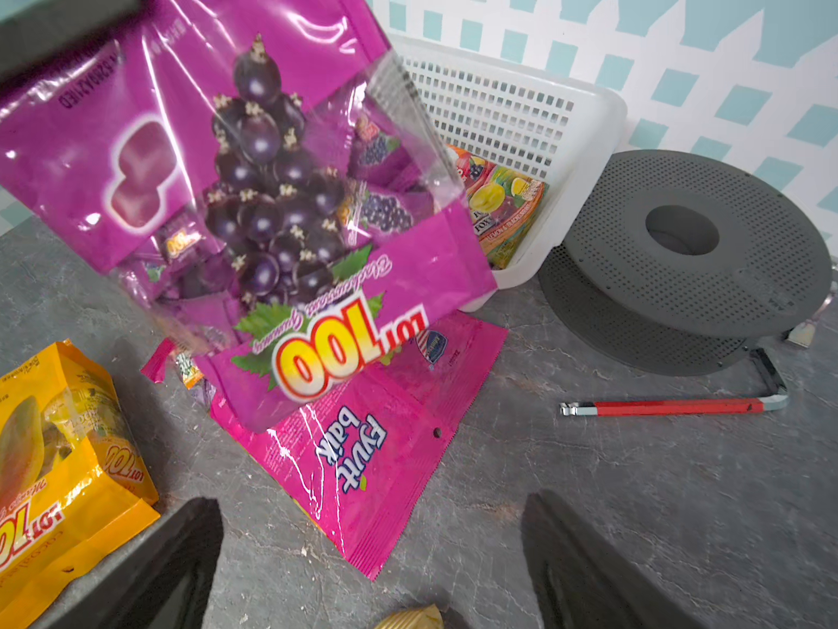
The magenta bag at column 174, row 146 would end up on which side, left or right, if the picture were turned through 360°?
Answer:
Left.
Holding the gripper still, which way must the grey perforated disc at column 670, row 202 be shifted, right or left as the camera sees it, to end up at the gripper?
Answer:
Left.
